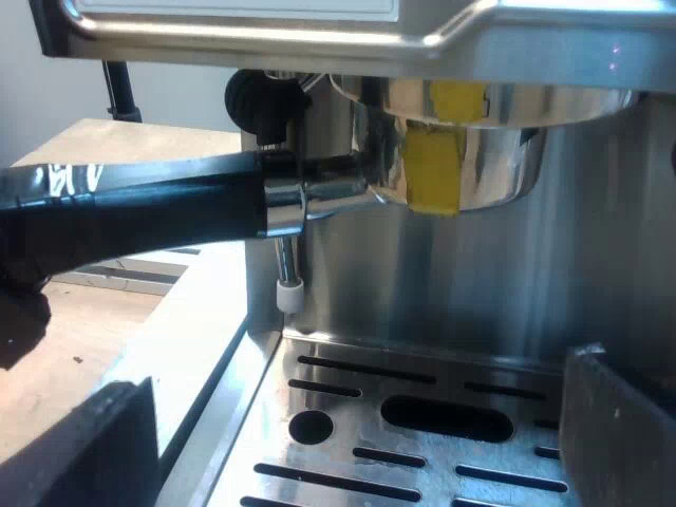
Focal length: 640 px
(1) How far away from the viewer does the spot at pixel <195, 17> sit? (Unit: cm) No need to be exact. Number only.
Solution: 14
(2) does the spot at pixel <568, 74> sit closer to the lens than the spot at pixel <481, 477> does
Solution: yes
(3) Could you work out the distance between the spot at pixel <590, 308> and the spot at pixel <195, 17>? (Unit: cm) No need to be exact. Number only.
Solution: 21
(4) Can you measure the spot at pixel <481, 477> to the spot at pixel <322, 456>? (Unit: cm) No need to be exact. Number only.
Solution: 6
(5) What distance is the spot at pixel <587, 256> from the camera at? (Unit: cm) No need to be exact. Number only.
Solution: 27
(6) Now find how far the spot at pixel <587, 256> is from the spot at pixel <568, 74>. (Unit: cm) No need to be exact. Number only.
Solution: 16
